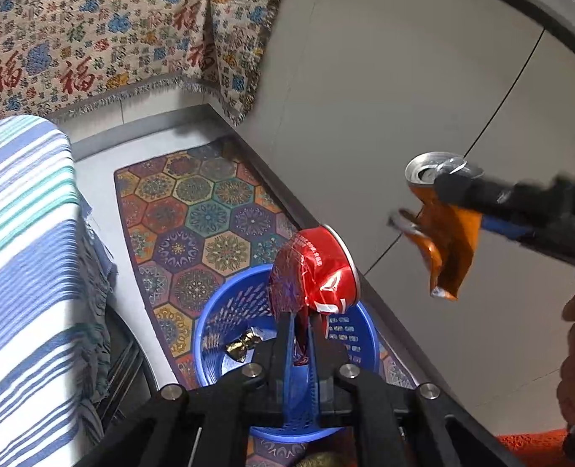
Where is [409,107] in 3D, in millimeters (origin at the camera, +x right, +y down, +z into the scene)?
(187, -200, 340)

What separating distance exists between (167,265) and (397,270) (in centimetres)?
51.8

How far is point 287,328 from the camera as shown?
0.100 m

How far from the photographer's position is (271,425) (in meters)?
0.059

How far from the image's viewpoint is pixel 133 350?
396 millimetres

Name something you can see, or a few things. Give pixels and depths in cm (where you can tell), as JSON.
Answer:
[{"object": "hexagon-patterned rug", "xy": [202, 220], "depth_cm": 67.8}, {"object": "blue basket", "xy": [218, 330]}, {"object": "crushed red can", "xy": [320, 271], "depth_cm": 12.3}, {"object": "gold wrapper", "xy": [242, 344], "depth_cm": 47.2}, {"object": "striped cloth", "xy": [20, 254]}, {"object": "orange can", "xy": [450, 250], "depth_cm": 14.0}]

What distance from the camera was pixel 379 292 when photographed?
1.835ft

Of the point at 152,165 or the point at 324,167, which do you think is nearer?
the point at 324,167

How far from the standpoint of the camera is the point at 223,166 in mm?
835

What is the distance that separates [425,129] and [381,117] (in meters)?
0.083

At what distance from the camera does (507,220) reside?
9.4 cm

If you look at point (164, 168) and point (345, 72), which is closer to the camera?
point (345, 72)

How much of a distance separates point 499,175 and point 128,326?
0.711m

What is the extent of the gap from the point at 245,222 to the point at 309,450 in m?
0.584

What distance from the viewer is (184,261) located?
59.2 centimetres

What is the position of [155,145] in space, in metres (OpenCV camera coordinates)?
(-0.486, -0.329, 0.832)

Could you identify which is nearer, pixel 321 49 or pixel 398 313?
pixel 321 49

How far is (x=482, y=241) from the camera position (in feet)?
1.049
